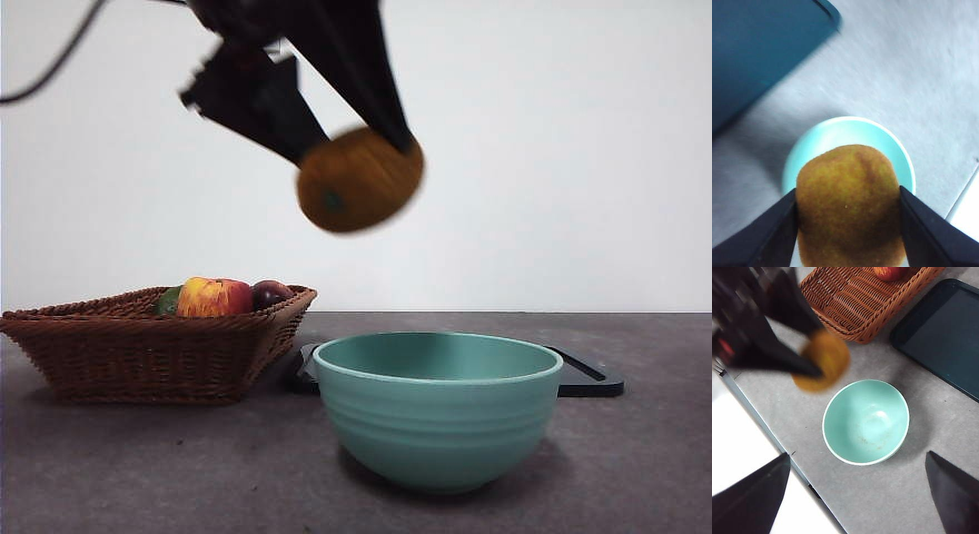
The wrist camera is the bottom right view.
[request] is the gripper right of the bowl at pixel (865, 422)
[reply] no
[request] Please find the distance between the golden fruit at pixel (821, 362) and the gripper's fingertips. Use centimetres. Round it. Don't use digits.
[reply] twelve centimetres
[request] Find the left/right offset of the tray at pixel (970, 345) relative to the tips of the gripper. Use centimetres. Round it. Don't use digits.
[reply] seventeen centimetres right
[request] what's the in-plane offset to the basket at pixel (854, 301) from the tool tip's line
Use centimetres. Round it. Don't use digits.
[reply] one centimetre left, seven centimetres up
